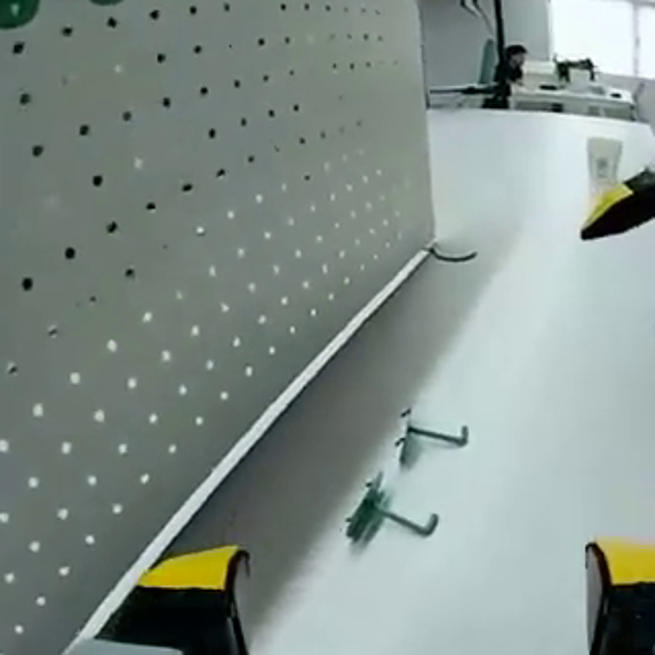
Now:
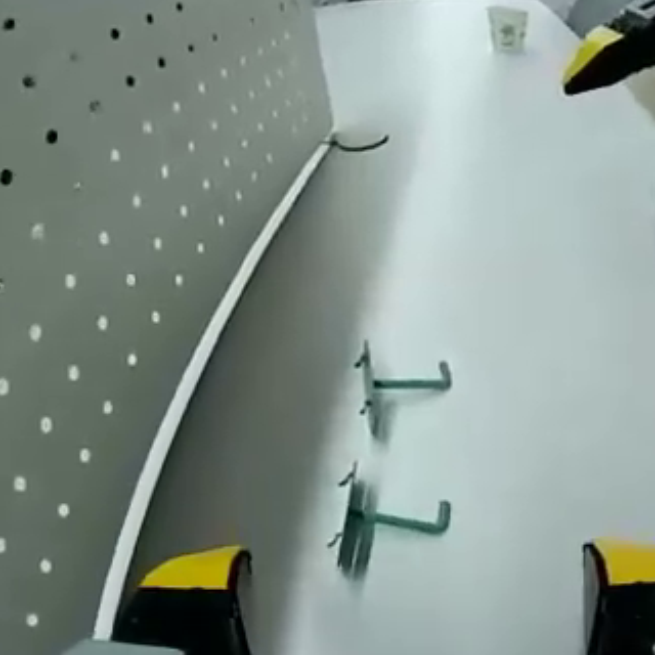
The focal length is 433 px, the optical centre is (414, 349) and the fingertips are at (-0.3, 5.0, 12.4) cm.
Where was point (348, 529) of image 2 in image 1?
[362, 512]
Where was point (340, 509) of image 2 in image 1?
[359, 499]
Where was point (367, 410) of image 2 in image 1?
[400, 444]
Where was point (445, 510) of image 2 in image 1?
[433, 520]
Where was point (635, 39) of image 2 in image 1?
[644, 195]
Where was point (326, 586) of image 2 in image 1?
[338, 550]
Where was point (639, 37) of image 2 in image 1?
[647, 193]
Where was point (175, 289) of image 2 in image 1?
[266, 357]
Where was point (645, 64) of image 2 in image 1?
out of view
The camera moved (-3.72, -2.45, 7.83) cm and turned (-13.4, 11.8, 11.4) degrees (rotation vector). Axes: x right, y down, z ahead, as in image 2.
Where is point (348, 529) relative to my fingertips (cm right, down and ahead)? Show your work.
Match in image 1: (362, 512)
Lens distortion: noticeable, but triangulation still works here
Without the rotation = (362, 512) rotated by (13.4, -11.8, -11.4) degrees = (298, 424)
Disparity in y = 424 - 529 = -105 px
Pixels from centre = 424 - 349 = 75 px
Depth = (focal length * move down - pixels from centre * move ahead) / disparity = (433 * (-2.45) - 75 * 7.83) / (-105) = (-1060.85 - 587.25) / (-105) = -1648.1 / (-105) = 15.7 cm
Right of the camera ≈ -2.5 cm
Down from the camera ≈ 7.0 cm
Offset = (right, down, depth) - fingertips = (-2.5, 7.0, 15.7) - (-0.3, 5.0, 12.4) = (-2.2, 2.0, 3.3) cm
Between the fingers? no
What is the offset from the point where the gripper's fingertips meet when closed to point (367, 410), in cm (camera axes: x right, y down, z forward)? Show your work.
Match in image 1: (400, 444)
Lens distortion: small
Without the rotation = (400, 444) rotated by (13.4, -11.8, -11.4) degrees = (320, 352)
Disparity in y = 352 - 410 = -58 px
Pixels from centre = 352 - 349 = 3 px
Depth = (focal length * move down - pixels from centre * move ahead) / disparity = (433 * (-2.45) - 3 * 7.83) / (-58) = (-1060.85 - 23.49) / (-58) = -1084.34 / (-58) = 18.7 cm
Right of the camera = (x - centre x) * depth / focal length = (367 - 414) * 18.7 / 433 = -2.0 cm
Down from the camera = (y - centre y) * depth / focal length = (410 - 349) * 18.7 / 433 = 2.6 cm
Offset = (right, down, depth) - fingertips = (-2.0, 2.6, 18.7) - (-0.3, 5.0, 12.4) = (-1.7, -2.4, 6.3) cm
Between the fingers? no
